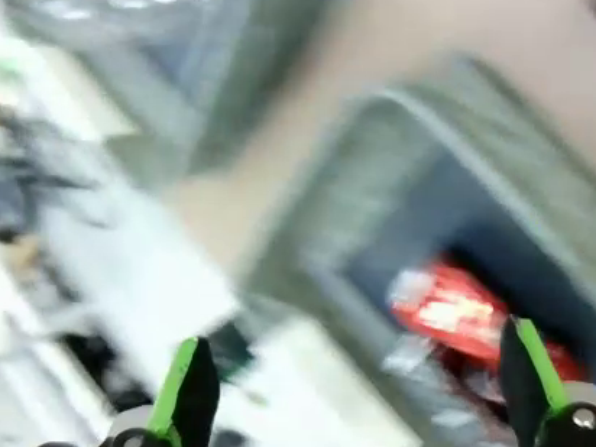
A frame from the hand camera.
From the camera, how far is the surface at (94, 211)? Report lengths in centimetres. 82.1 centimetres
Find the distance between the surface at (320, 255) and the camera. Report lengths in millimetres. 403 millimetres
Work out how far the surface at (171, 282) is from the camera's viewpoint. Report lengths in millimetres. 774 millimetres
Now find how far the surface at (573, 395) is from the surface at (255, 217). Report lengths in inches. 14.4 inches
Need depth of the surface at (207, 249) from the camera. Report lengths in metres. 0.494 metres
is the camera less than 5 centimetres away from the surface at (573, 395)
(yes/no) No
